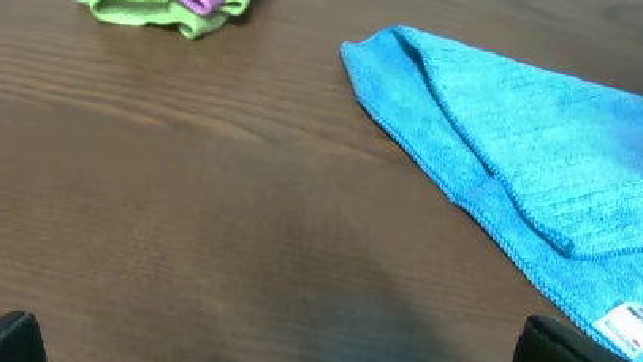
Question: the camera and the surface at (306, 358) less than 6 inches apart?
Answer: No.

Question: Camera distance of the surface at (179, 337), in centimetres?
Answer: 22.8 centimetres.

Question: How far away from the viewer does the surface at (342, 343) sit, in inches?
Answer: 9.4 inches.

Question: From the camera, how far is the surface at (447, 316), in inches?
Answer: 10.2 inches.

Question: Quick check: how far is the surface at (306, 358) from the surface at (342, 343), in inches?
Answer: 0.7 inches.

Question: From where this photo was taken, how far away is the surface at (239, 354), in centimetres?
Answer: 22.7 centimetres.

